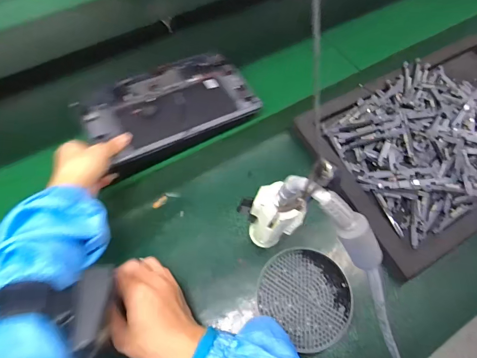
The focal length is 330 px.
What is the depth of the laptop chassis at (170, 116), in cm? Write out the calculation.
Endpoints: (94, 142), (240, 73)
True size ~ 26.2 cm
Size in the image = sqrt((240 - 94)**2 + (142 - 73)**2) = 161 px
Distance from the camera = focal length * true size / size in the image = 330 * 26.2 / 161 = 53.7 cm
